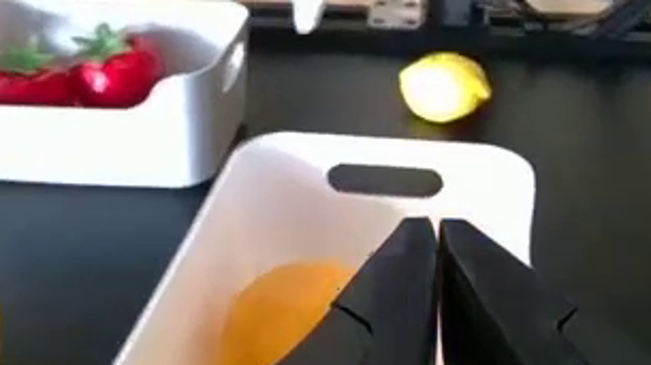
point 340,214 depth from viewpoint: 0.34 m
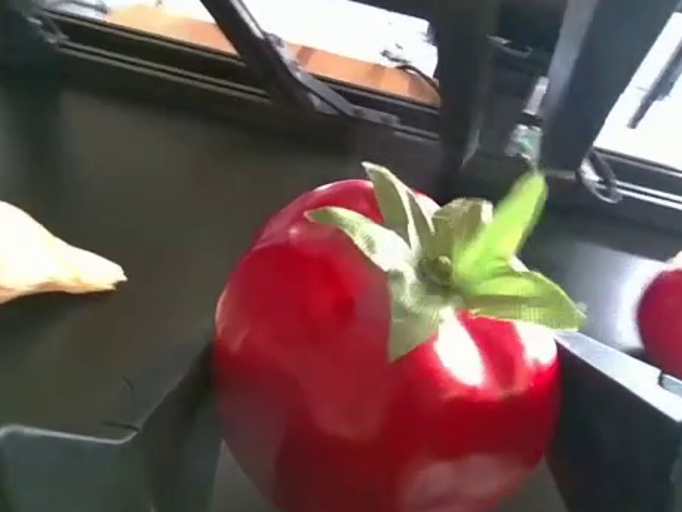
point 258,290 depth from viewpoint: 0.08 m
